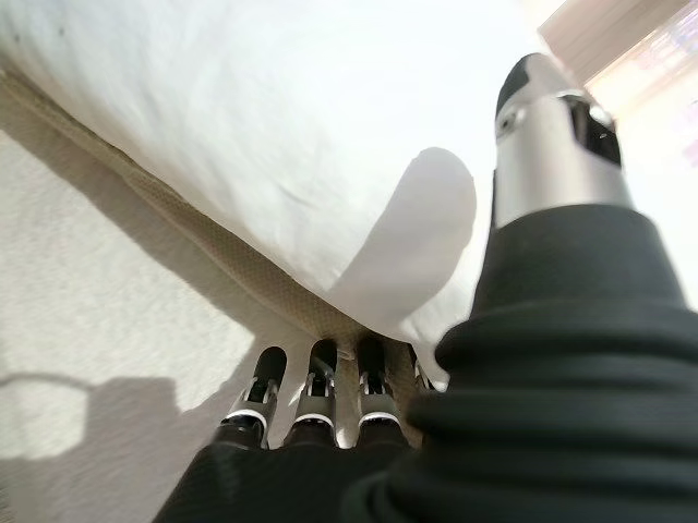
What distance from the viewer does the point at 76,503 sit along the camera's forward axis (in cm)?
13.8

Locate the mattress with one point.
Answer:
(99, 293)

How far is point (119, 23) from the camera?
0.364 ft

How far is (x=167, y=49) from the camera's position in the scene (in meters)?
0.11

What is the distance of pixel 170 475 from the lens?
14.6cm

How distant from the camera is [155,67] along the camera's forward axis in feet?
0.37

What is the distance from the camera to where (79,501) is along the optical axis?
5.45 inches

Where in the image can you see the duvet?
(250, 142)
